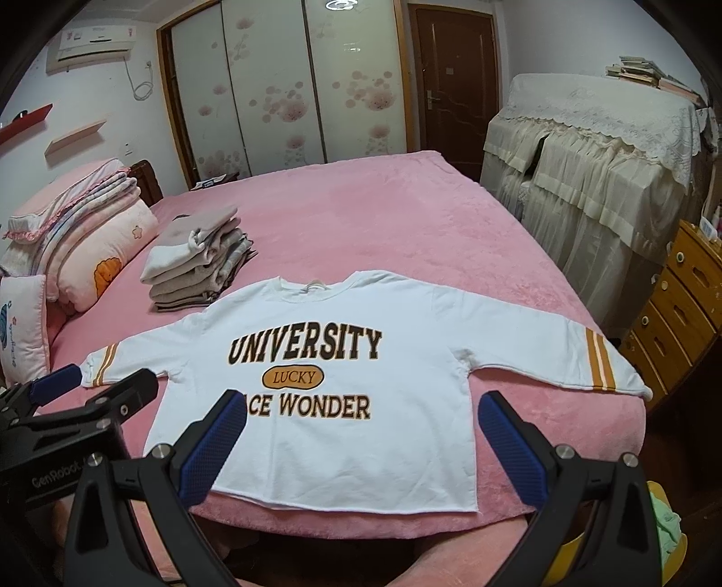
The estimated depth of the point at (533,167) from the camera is 46 inches.
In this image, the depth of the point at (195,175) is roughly 83 inches.
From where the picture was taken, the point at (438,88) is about 81 inches away.
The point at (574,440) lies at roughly 10 inches from the camera.
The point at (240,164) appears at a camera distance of 82 inches.
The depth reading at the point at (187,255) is 20 inches.
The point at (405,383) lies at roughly 15 inches from the camera.
